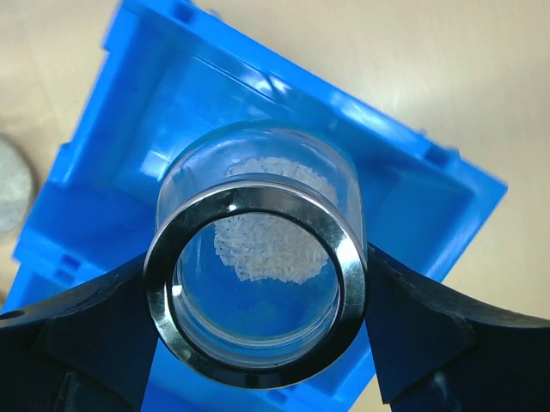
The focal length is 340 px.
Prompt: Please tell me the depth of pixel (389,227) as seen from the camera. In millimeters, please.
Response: 249 millimeters

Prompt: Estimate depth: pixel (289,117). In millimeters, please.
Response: 261 millimeters

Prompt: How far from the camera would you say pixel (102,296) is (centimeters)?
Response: 9.5 centimeters

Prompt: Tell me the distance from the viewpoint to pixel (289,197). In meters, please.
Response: 0.098 meters

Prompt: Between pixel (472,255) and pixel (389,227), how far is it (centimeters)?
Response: 8.2 centimeters

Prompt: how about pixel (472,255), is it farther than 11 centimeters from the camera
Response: yes

